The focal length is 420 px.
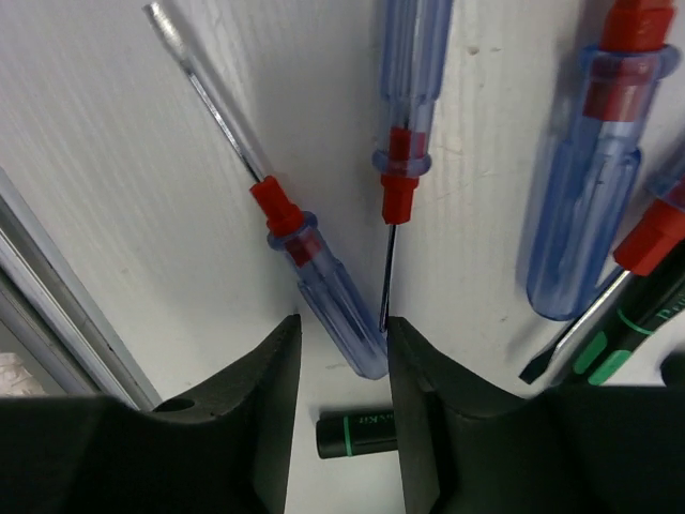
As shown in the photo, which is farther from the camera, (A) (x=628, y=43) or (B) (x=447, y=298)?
(B) (x=447, y=298)

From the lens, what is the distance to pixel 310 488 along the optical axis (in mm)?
224

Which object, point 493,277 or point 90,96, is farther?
point 493,277

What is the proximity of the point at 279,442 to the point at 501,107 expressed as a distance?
0.336ft

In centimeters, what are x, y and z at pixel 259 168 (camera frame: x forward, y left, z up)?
(11.7, 2.5, 2.5)

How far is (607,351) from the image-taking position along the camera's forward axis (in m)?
0.153

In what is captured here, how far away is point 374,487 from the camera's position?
0.225m

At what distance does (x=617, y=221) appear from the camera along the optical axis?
0.382 ft

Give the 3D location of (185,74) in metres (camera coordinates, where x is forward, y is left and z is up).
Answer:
(0.103, 0.040, 0.046)

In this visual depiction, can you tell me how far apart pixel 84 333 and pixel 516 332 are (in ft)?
0.530

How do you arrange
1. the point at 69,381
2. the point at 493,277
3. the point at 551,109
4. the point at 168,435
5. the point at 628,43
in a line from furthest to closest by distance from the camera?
1. the point at 69,381
2. the point at 493,277
3. the point at 551,109
4. the point at 628,43
5. the point at 168,435

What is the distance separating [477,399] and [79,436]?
2.37 inches

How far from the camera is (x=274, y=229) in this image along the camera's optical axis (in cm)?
12.0

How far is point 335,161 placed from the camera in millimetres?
117

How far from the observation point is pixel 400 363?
10.7 centimetres

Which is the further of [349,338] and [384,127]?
[349,338]

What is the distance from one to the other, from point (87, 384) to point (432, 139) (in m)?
0.164

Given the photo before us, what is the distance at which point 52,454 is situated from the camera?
0.103 feet

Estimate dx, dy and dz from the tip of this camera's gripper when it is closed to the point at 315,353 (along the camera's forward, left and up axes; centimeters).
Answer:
(1.4, 1.1, -1.3)

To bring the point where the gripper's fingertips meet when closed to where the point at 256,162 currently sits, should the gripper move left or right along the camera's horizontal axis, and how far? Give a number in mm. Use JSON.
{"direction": "left", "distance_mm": 23}

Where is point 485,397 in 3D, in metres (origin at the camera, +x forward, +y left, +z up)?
(0.074, -0.024, -0.024)

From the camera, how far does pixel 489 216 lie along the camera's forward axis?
129 millimetres

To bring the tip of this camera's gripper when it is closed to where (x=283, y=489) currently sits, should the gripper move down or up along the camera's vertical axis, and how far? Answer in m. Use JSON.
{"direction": "down", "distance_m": 0.036}

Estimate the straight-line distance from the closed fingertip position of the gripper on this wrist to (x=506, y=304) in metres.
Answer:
0.060

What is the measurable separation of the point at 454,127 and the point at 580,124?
3.1 centimetres

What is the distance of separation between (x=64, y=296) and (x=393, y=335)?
0.369 ft

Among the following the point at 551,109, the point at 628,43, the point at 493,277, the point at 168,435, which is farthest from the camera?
the point at 493,277
